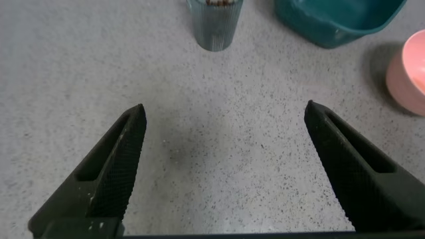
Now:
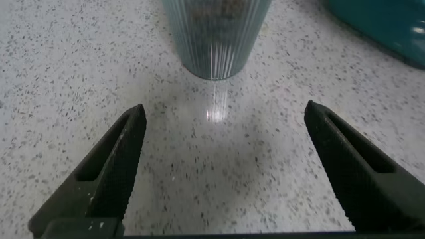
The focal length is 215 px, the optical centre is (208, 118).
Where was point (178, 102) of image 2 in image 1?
[195, 62]
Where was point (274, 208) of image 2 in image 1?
[242, 110]
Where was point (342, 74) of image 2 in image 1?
[282, 50]
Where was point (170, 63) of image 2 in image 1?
[191, 43]
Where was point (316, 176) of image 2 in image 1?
[263, 97]
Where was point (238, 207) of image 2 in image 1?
[225, 109]
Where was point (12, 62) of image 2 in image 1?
[105, 41]
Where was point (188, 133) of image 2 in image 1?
[200, 77]
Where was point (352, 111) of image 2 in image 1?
[285, 68]
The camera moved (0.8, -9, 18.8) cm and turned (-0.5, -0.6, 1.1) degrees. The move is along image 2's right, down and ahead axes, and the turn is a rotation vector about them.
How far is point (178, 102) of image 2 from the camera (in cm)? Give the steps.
In image 1: (195, 62)
Lens distortion: small
With the camera's turn undone = (195, 62) rotated by (0.5, 0.6, -1.1) degrees = (196, 60)
Disparity in y = 60 − 102 = -42 px
Pixels from centre = 60 − 118 = -58 px
Depth = (focal length × move down − pixels from centre × move ahead) / disparity = (215 × (-9) − (-58) × 18.8) / (-42) = (-1935 − (-1090.4)) / (-42) = -844.6 / (-42) = 20.1 cm
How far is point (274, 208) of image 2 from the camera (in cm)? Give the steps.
In image 1: (242, 110)
Lens distortion: small
With the camera's turn undone = (242, 110) rotated by (0.5, 0.6, -1.1) degrees = (244, 107)
Disparity in y = 107 − 208 = -101 px
Pixels from centre = 107 − 118 = -11 px
Depth = (focal length × move down − pixels from centre × move ahead) / disparity = (215 × (-9) − (-11) × 18.8) / (-101) = (-1935 − (-206.8)) / (-101) = -1728.2 / (-101) = 17.1 cm
